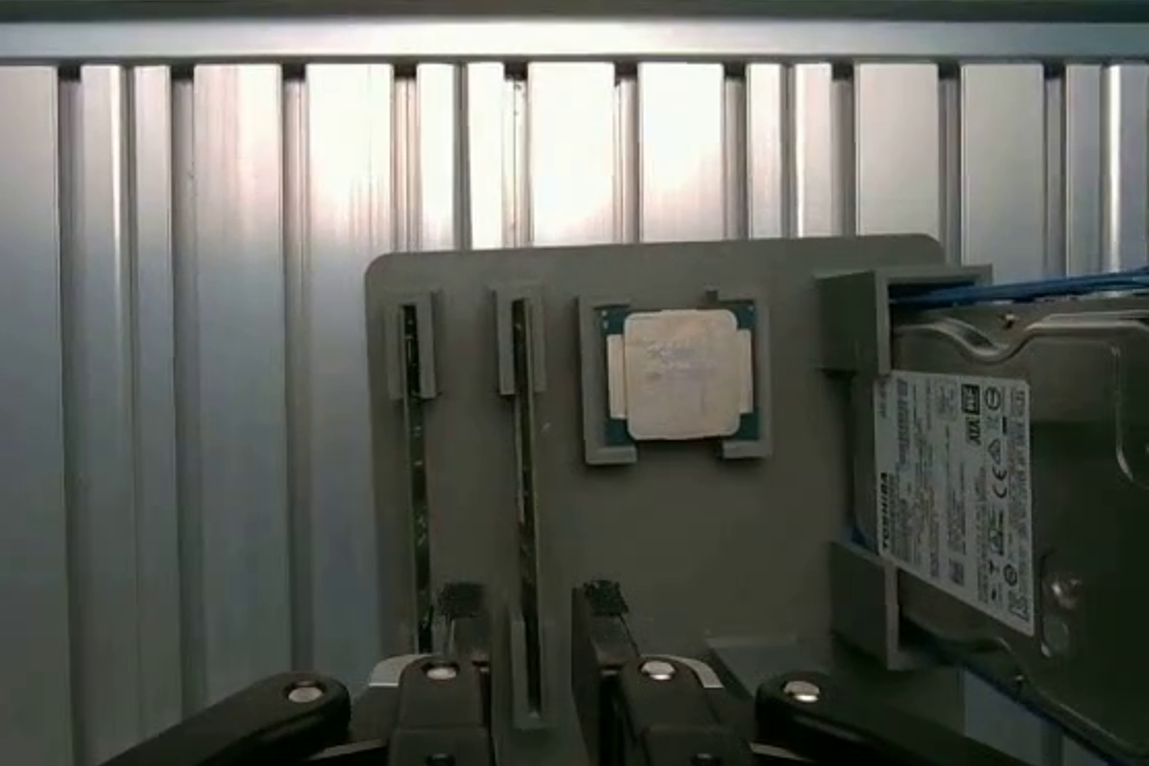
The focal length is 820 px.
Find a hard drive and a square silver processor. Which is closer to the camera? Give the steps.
Hard drive: at (954, 496), depth ~ 22.1 cm
Square silver processor: at (683, 376), depth ~ 27.2 cm
Compare the depths: 22.1 < 27.2
Closer: hard drive
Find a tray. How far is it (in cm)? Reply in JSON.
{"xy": [694, 550], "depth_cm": 28.6}
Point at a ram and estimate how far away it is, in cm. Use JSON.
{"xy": [527, 465], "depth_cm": 26.7}
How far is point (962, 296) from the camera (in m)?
0.229
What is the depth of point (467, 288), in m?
0.284
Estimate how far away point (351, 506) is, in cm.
28.8
